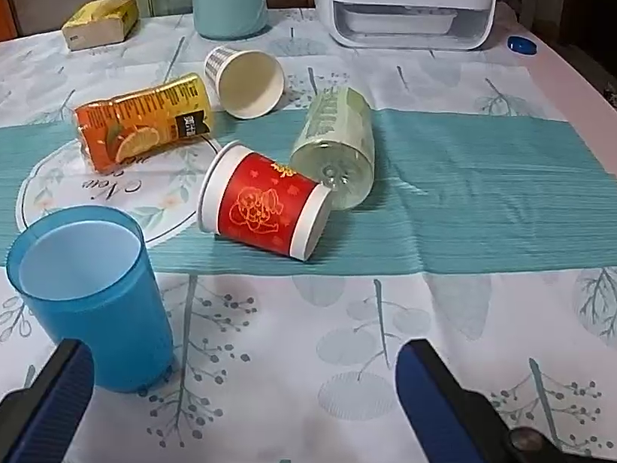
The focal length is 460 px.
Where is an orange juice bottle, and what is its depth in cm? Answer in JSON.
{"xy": [119, 131], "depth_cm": 39.1}
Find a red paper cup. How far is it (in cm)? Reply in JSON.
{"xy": [257, 202], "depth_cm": 29.4}
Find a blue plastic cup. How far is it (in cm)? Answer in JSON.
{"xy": [77, 267], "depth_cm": 20.6}
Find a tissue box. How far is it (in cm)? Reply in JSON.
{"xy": [107, 19], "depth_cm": 65.4}
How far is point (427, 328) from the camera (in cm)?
27.0
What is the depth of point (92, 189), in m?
0.40
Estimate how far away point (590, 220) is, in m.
0.32
